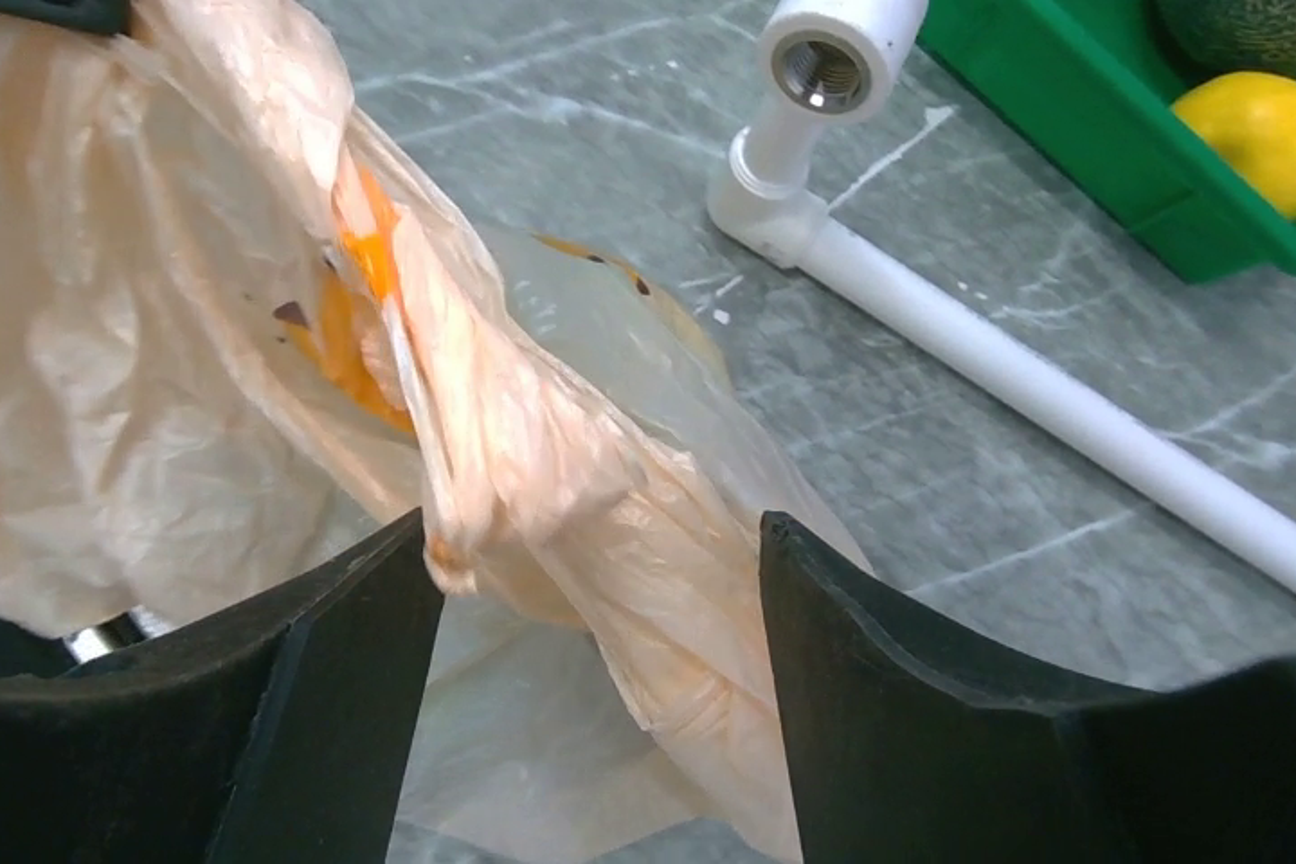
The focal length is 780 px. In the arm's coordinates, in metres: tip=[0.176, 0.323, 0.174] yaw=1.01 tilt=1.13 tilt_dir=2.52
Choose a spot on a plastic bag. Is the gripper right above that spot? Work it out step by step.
Plastic bag: pixel (87, 413)
Going straight down, the gripper lands at: (597, 526)
Gap right in the picture ≈ -0.111 m
Gap up in the picture ≈ 0.026 m
Picture right, in the arm's axes = (cos(yaw), sin(yaw)) = (cos(1.01), sin(1.01)) = (0.532, 0.847)
Picture up, in the arm's axes = (-sin(yaw), cos(yaw)) = (-0.847, 0.532)
Move = gap right * picture right + gap up * picture up = -0.111 * (0.532, 0.847) + 0.026 * (-0.847, 0.532) = (-0.081, -0.080) m
Goal = tip + move = (0.176, 0.323) + (-0.081, -0.080) = (0.095, 0.243) m
Length of the move = sqrt((-0.081)^2 + (-0.080)^2) = 0.114 m
Lined up (within 0.02 m)? 0.114 >= 0.02, so no
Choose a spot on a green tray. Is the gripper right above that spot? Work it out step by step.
Green tray: pixel (1071, 63)
Going straight down, the gripper lands at: (597, 526)
Gap right in the picture ≈ 0.214 m
Gap up in the picture ≈ 0.219 m
Picture right, in the arm's axes = (cos(yaw), sin(yaw)) = (cos(1.01), sin(1.01)) = (0.532, 0.847)
Picture up, in the arm's axes = (-sin(yaw), cos(yaw)) = (-0.847, 0.532)
Move = gap right * picture right + gap up * picture up = 0.214 * (0.532, 0.847) + 0.219 * (-0.847, 0.532) = (-0.072, 0.298) m
Goal = tip + move = (0.176, 0.323) + (-0.072, 0.298) = (0.104, 0.621) m
Length of the move = sqrt((-0.072)^2 + 0.298^2) = 0.307 m
Lined up (within 0.02 m)? 0.307 >= 0.02, so no
